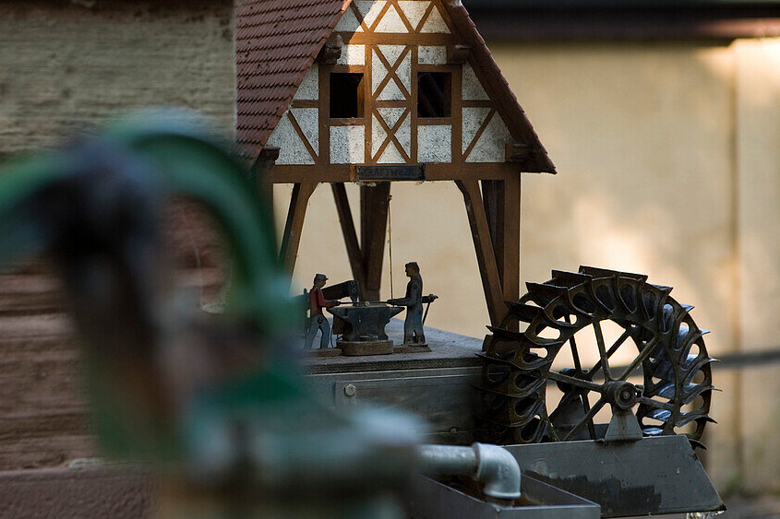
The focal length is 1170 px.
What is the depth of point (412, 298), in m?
4.102
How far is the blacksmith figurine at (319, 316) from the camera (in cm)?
406.6
